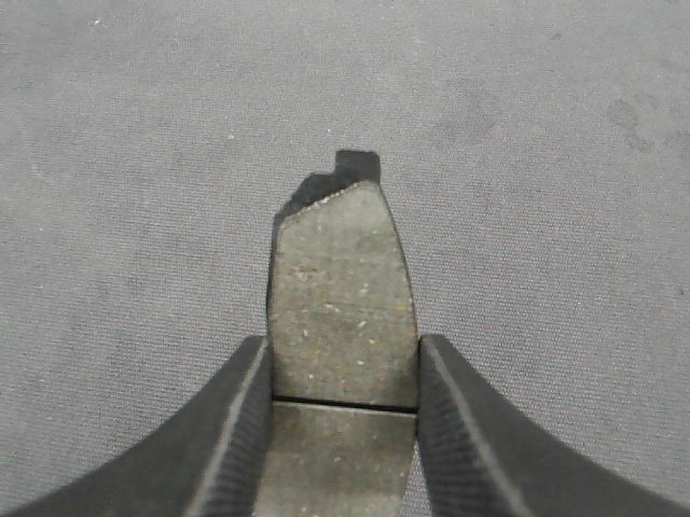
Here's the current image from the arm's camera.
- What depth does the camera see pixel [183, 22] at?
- Approx. 0.450 m.
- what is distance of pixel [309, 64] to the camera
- Approx. 0.417 m.
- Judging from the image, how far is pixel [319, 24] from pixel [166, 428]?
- Approx. 0.411 m.
